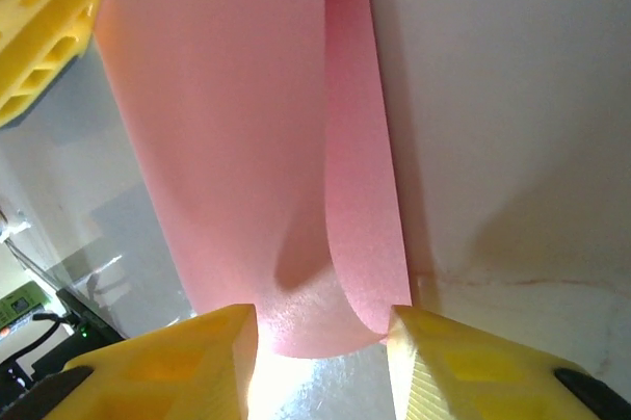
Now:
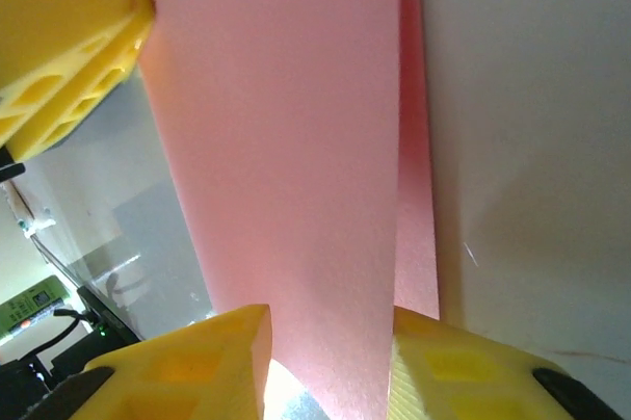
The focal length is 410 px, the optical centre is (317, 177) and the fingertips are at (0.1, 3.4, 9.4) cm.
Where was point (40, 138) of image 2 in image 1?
out of view
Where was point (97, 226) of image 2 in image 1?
[74, 228]
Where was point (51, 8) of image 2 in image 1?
out of view
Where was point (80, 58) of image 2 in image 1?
[20, 13]
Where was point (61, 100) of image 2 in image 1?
[7, 65]
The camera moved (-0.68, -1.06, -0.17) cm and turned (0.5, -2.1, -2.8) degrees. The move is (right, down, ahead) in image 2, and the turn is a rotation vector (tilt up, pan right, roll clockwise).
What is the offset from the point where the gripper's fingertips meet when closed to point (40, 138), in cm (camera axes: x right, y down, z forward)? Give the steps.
In image 1: out of view, so can't triangulate
Estimated depth ≈ 11.4 cm
Right of the camera = (x − centre x) × depth / focal length = (40 − 317) × 11.4 / 410 = -7.7 cm
Down from the camera = (y − centre y) × depth / focal length = (138 − 177) × 11.4 / 410 = -1.1 cm
Offset = (right, down, depth) − fingertips = (-7.7, -1.1, 11.4) − (0.1, 3.4, 9.4) = (-7.8, -4.5, 2.0) cm
Between the fingers? no
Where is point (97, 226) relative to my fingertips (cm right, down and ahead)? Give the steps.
In image 1: (74, 228)
Lens distortion: small
Corrected for the turn = (74, 228) rotated by (-0.5, 2.1, 2.8) degrees = (91, 219)
Shift in y = 219 − 226 = -7 px, too small to triangulate
Estimated depth ≈ 28.1 cm
Right of the camera = (x − centre x) × depth / focal length = (97 − 317) × 28.1 / 410 = -15.1 cm
Down from the camera = (y − centre y) × depth / focal length = (226 − 177) × 28.1 / 410 = 3.4 cm
Offset = (right, down, depth) − fingertips = (-15.1, 3.4, 28.1) − (0.1, 3.4, 9.4) = (-15.2, 0.0, 18.7) cm
Between the fingers? no
